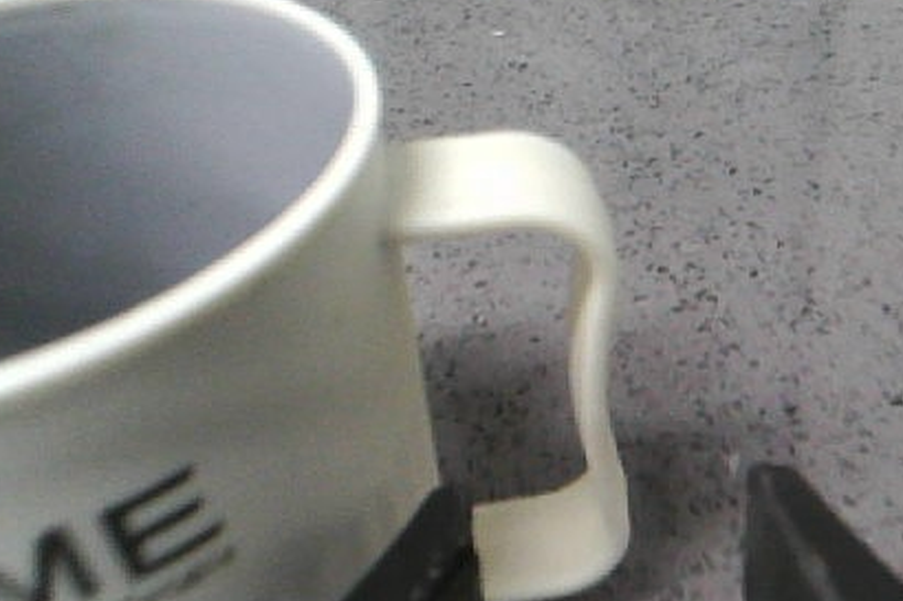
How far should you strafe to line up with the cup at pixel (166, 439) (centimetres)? left: 4.1 cm
